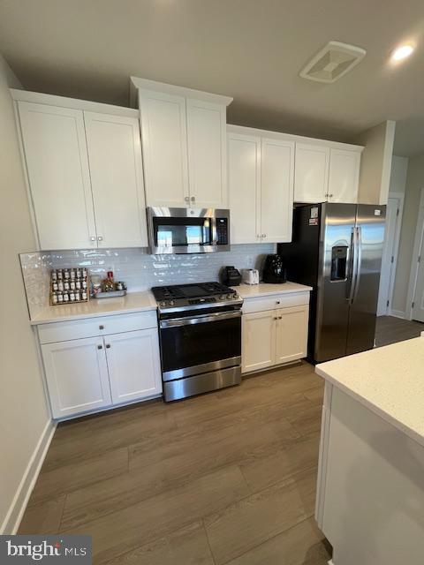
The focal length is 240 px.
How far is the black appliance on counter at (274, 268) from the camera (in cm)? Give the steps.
Endpoints: (274, 253), (274, 284)
Actual size ≈ 35.4 cm
Apparent size = 284 - 253 = 31 px
Distance from the camera = focal length × actual size / apparent size = 240 × 35.4 / 31 = 274.1 cm
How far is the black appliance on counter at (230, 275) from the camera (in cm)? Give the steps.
Endpoints: (219, 276), (241, 276)
Actual size ≈ 24.5 cm
Apparent size = 241 - 219 = 22 px
Distance from the camera = focal length × actual size / apparent size = 240 × 24.5 / 22 = 267.3 cm
